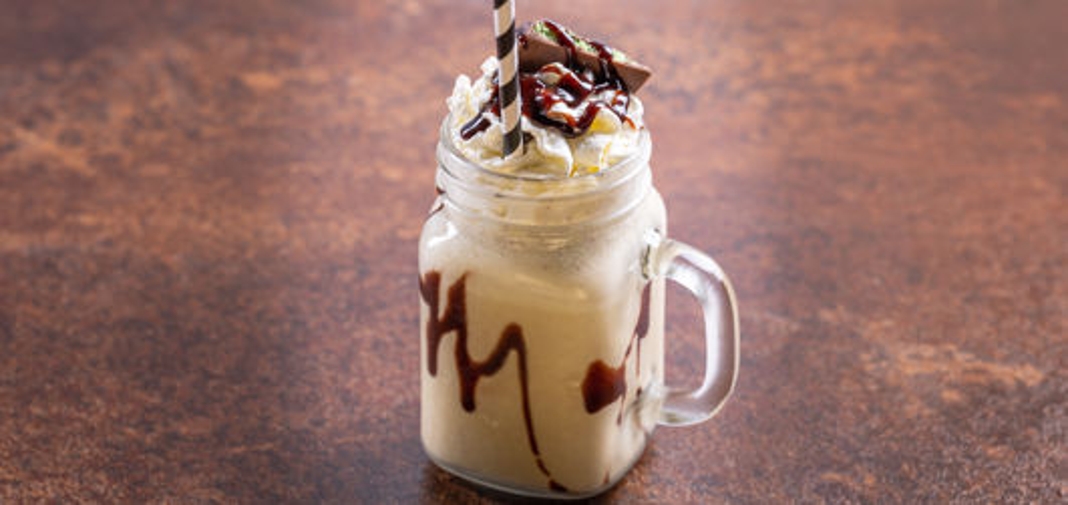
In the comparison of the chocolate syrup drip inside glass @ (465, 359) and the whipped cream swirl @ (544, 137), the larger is the chocolate syrup drip inside glass.
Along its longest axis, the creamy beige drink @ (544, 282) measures 15.6 centimeters.
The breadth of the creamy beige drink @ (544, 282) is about 8.0 centimeters.
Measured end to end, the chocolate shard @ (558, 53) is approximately 4.5 centimeters.
